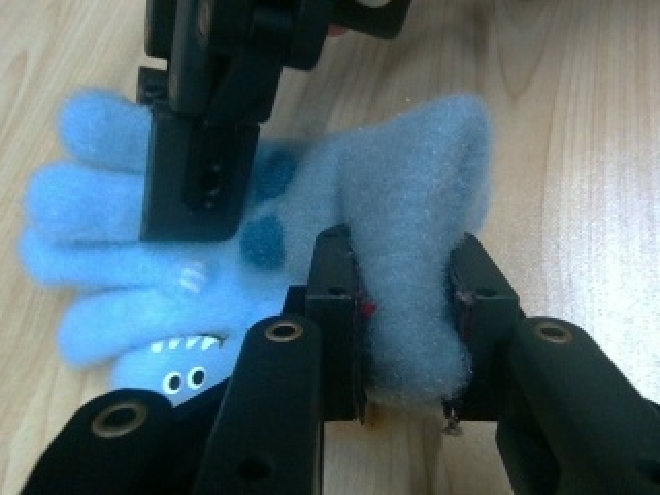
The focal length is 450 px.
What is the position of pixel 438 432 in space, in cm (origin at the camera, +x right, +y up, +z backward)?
(2.6, -4.5, -10.8)

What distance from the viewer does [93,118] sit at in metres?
0.10

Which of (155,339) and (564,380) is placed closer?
(564,380)

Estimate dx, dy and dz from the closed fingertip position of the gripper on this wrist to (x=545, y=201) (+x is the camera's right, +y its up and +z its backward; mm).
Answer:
(47, 21, -13)

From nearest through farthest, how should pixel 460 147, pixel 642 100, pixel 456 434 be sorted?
pixel 460 147 < pixel 456 434 < pixel 642 100

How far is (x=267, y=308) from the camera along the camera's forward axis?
0.10 meters

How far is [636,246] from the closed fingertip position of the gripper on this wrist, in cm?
6.7

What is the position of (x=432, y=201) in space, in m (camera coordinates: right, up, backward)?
(0.019, 0.009, -0.083)

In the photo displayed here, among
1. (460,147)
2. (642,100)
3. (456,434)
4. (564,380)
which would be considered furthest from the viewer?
(642,100)

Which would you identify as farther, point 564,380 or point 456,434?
point 456,434

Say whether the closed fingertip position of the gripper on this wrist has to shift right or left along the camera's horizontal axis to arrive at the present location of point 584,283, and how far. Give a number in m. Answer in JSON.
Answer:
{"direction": "right", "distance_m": 0.052}

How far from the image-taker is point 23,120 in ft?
0.65

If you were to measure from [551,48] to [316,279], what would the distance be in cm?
12.7

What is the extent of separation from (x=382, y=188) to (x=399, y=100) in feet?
0.26

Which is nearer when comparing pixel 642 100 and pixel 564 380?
pixel 564 380

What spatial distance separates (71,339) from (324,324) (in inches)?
3.04

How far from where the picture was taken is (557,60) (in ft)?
0.47

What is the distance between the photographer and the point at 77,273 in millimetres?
107

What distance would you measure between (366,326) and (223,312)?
0.122ft

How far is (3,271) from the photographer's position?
0.16m

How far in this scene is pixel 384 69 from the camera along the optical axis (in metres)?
0.16

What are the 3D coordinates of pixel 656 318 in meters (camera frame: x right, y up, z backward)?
(0.081, -0.018, -0.106)

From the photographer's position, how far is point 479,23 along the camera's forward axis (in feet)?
0.52

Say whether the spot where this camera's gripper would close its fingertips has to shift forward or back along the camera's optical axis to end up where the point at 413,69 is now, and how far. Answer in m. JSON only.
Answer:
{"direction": "forward", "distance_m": 0.045}

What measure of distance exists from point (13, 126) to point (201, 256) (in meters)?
0.15

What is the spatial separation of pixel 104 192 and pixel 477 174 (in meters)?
0.08

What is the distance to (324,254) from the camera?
0.280 feet
